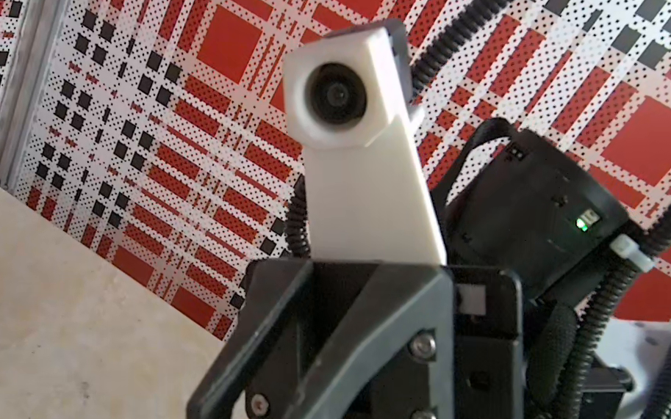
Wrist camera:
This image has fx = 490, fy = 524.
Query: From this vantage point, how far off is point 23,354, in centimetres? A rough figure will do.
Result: 47 cm.
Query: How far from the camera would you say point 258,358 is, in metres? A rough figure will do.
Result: 0.13 m from the camera.
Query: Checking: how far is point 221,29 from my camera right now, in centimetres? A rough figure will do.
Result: Roughly 63 cm.
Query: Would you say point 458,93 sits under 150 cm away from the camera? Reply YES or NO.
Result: YES
